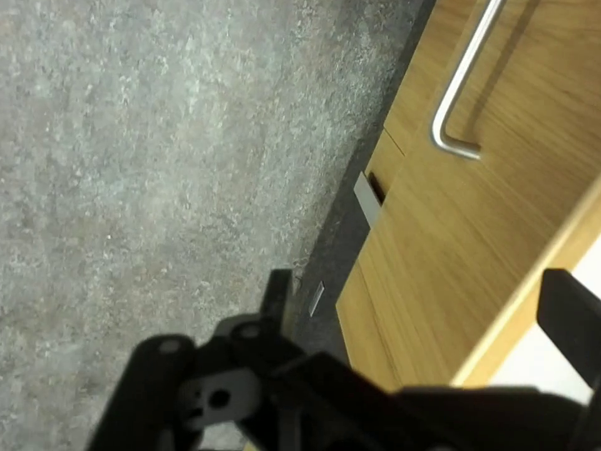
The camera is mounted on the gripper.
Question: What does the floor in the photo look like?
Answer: Mottled grey flooring

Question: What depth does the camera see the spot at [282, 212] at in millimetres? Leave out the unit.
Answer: 1122

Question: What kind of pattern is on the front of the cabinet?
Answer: Wood grain

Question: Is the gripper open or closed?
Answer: Open

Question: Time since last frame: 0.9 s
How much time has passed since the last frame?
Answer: 0.9 s

